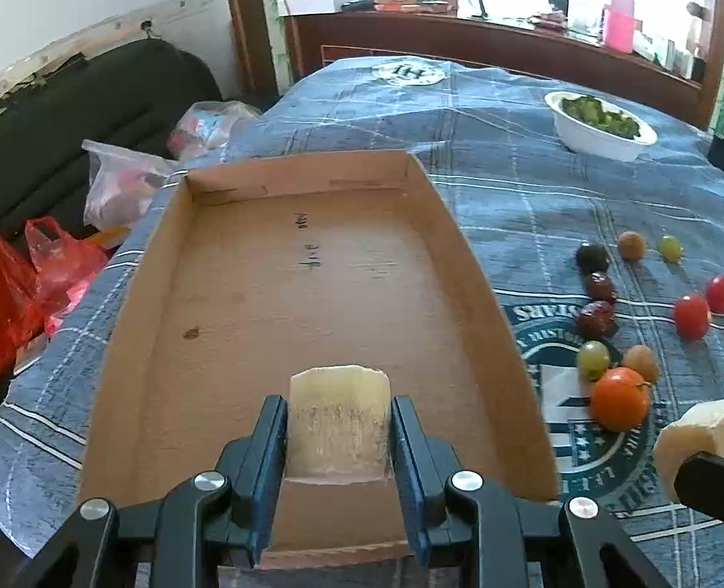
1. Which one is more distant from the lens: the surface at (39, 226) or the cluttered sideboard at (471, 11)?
The cluttered sideboard at (471, 11)
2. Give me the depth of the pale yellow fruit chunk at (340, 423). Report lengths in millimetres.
~99mm
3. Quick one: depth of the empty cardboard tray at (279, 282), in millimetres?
~256mm
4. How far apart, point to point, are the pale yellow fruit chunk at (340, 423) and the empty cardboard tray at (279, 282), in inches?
~6.6in
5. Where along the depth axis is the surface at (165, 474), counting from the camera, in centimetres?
~16.2cm
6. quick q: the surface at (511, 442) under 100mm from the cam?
Nope
